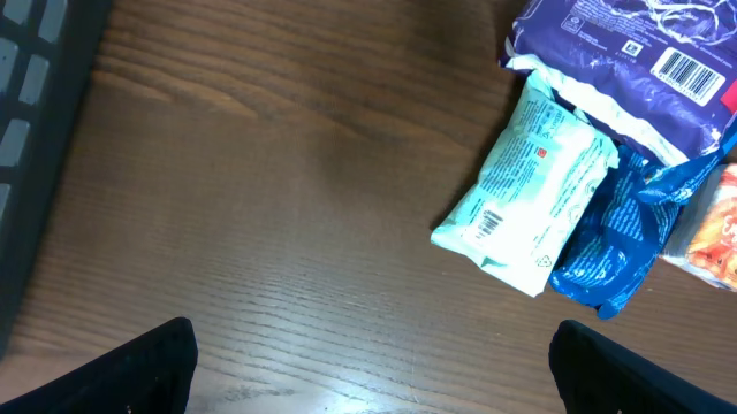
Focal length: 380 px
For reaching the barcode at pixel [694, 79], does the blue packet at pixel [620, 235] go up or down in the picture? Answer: up
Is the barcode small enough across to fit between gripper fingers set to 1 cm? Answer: No
